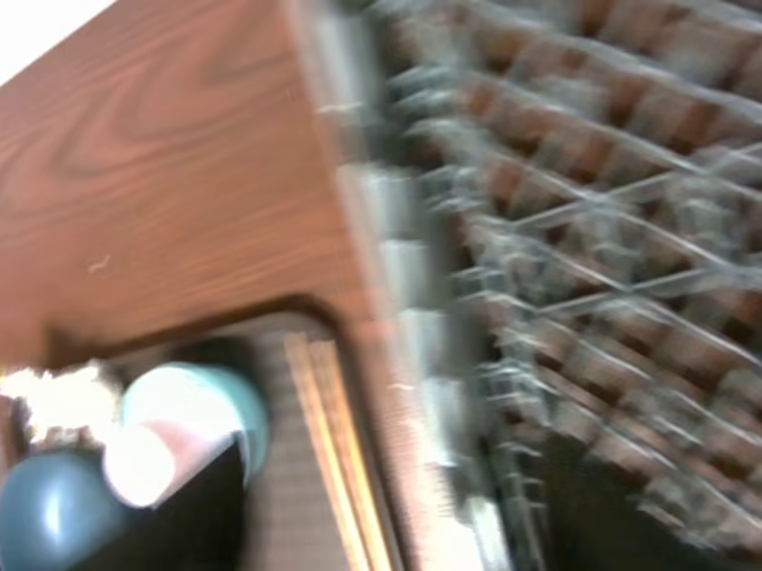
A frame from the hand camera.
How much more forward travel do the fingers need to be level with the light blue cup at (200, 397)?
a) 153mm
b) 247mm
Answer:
b
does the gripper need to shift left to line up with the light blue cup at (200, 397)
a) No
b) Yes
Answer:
b
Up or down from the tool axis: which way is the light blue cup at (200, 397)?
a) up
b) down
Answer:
b
